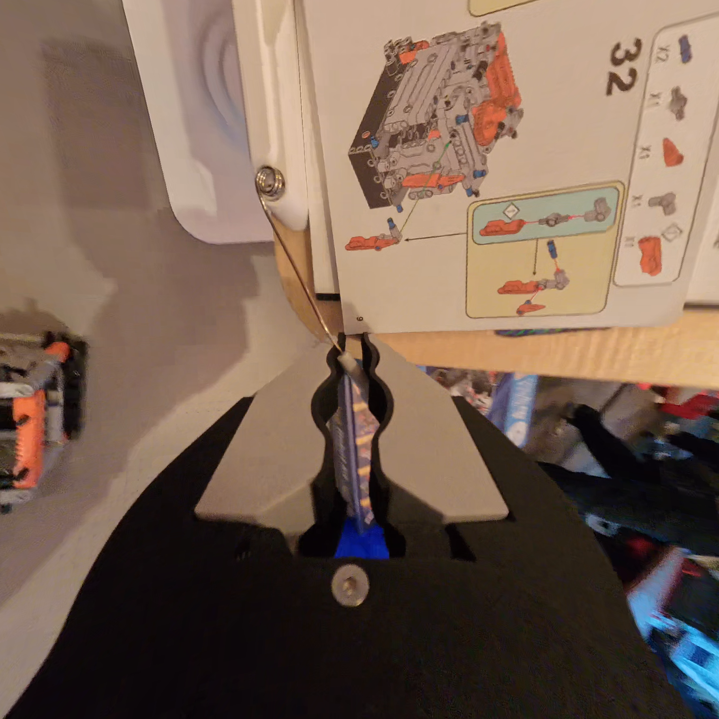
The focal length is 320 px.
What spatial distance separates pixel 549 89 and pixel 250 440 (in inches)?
5.36

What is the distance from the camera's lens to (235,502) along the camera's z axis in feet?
0.211

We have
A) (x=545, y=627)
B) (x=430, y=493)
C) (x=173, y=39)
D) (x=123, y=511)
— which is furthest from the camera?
(x=123, y=511)

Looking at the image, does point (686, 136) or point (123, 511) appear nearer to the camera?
point (686, 136)

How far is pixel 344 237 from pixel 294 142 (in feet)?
0.126

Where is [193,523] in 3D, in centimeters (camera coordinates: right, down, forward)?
(-3.2, 3.2, 6.0)

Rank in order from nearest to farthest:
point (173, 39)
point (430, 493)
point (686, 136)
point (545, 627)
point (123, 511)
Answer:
point (545, 627) < point (430, 493) < point (686, 136) < point (173, 39) < point (123, 511)

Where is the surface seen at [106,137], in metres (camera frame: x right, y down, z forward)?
(-0.177, -0.155, 0.222)

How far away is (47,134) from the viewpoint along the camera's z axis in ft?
0.683

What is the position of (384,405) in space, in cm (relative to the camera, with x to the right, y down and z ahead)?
(0.8, 1.4, 9.8)

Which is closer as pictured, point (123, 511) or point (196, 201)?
point (196, 201)

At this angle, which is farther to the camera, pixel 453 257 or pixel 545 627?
pixel 453 257

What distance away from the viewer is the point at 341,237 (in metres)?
0.131

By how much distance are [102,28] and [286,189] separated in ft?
0.720

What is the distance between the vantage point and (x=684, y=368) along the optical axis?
119mm

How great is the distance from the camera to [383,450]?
0.077 metres

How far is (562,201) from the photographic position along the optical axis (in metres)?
0.110

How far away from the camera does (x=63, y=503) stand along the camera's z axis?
0.894ft

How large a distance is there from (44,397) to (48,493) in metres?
0.145

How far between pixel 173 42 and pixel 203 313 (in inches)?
7.50

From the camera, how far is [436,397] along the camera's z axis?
0.095 metres

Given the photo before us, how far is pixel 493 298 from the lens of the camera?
12.6 centimetres

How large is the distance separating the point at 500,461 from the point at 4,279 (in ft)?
1.057
